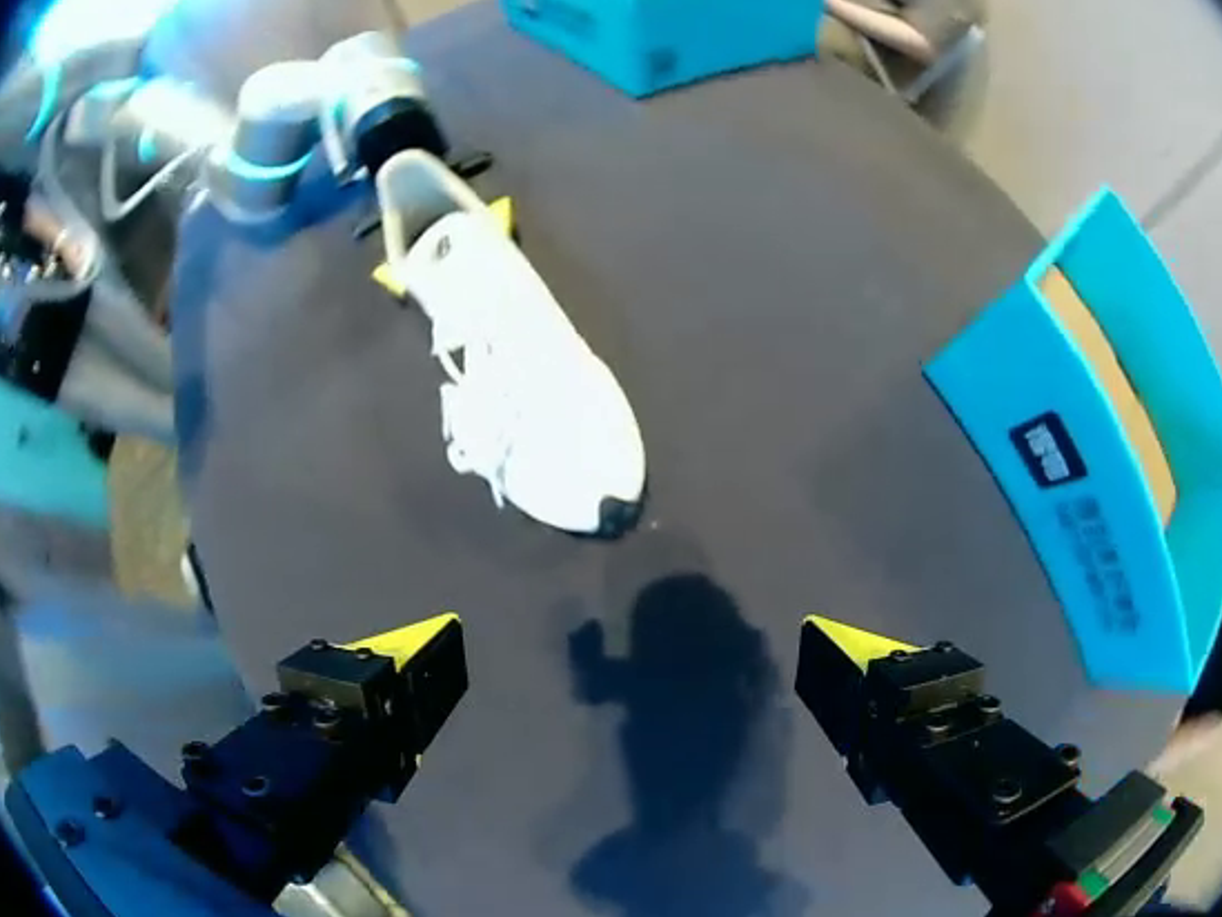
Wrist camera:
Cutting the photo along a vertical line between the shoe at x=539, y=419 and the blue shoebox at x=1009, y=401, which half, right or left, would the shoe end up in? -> left
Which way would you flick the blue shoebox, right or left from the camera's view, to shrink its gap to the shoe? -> left
